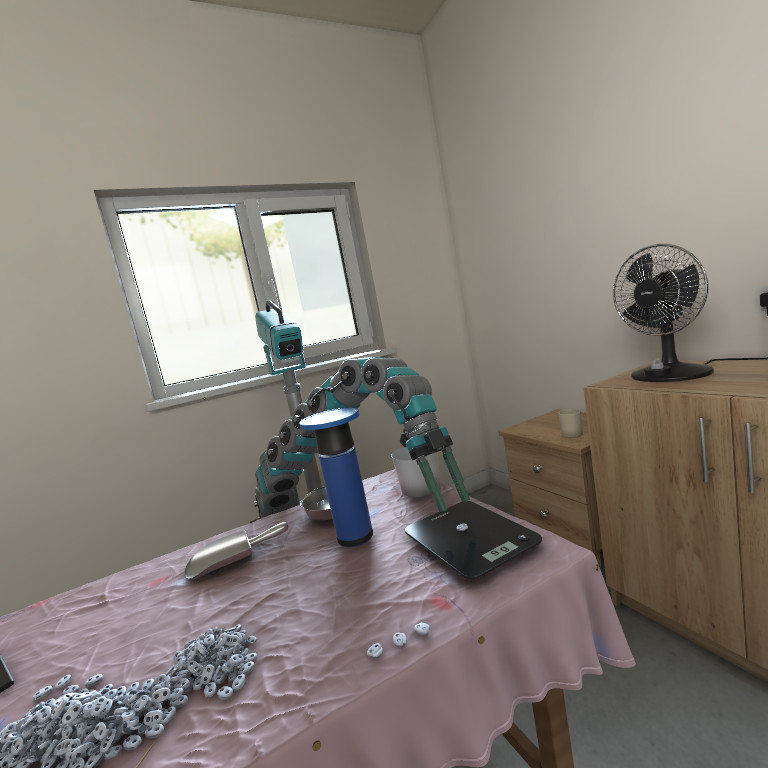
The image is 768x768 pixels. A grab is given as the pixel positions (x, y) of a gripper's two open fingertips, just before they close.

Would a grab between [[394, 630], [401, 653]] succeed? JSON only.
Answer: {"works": true}

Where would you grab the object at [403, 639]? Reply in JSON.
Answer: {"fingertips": [[395, 653], [406, 630]]}

